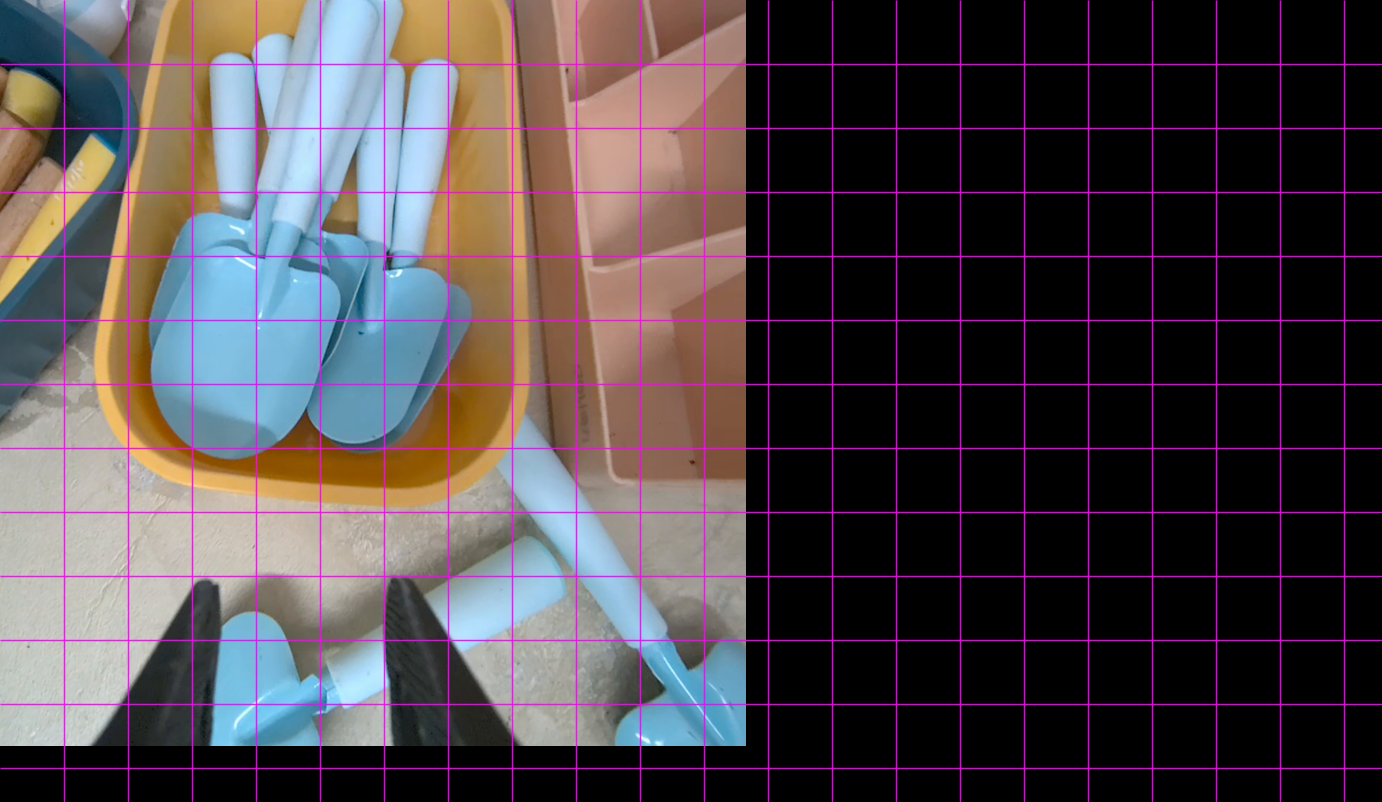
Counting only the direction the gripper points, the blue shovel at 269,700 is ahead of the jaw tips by 2 in.
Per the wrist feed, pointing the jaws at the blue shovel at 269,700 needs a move down.
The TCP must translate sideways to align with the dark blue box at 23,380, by 6 in to the left.
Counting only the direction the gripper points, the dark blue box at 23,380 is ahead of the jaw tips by 6 in.
